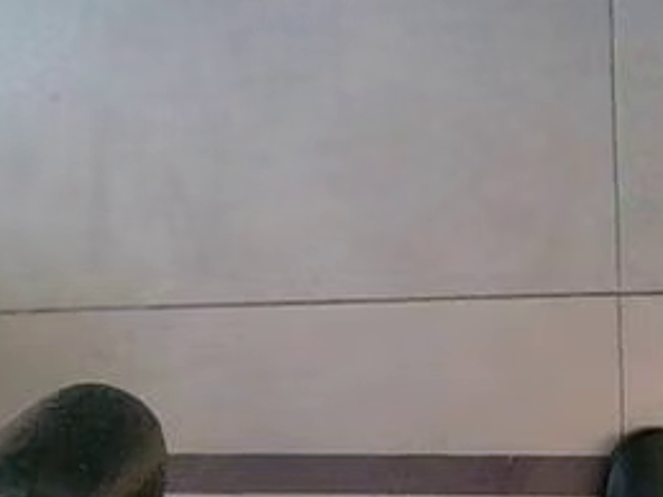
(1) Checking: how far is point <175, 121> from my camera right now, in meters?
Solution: 0.682 m.
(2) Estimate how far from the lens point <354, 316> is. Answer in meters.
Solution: 0.659 m.
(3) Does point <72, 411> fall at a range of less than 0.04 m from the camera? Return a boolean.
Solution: False
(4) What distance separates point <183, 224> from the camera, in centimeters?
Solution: 68.3 cm.
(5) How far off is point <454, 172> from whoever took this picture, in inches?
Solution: 25.2 in.
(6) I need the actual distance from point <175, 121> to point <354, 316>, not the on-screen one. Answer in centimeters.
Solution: 16.6 cm.
